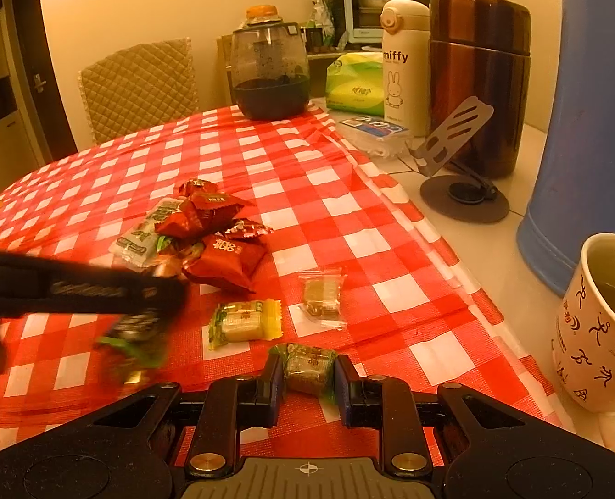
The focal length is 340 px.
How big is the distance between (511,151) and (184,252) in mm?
343

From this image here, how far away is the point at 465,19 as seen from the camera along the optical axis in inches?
10.03

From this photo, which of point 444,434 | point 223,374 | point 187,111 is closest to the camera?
point 444,434

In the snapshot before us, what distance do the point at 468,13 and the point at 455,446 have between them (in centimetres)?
35.5

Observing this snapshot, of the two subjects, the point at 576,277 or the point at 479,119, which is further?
the point at 479,119

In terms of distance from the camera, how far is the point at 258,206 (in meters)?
0.310

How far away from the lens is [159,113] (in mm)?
1102

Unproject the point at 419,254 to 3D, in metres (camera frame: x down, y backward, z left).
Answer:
(0.003, -0.237, -0.080)

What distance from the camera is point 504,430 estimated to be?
0.191 feet

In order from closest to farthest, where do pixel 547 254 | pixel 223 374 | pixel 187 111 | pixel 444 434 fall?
pixel 444 434, pixel 223 374, pixel 547 254, pixel 187 111

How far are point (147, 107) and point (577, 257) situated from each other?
1.288 m

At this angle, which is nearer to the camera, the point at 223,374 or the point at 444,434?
the point at 444,434

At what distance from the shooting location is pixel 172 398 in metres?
0.080

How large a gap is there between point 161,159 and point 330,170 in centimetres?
25.7

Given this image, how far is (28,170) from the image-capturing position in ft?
7.577

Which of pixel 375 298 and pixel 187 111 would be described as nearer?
pixel 375 298

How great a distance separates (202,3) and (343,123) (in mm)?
1170

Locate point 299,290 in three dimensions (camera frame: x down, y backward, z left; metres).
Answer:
(0.026, -0.223, 0.005)

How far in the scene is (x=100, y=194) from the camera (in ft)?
1.275

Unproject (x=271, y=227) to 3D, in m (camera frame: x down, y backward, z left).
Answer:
(-0.018, -0.283, 0.029)

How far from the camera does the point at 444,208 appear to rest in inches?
11.34

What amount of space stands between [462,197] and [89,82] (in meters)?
1.271

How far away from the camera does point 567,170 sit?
0.575 ft
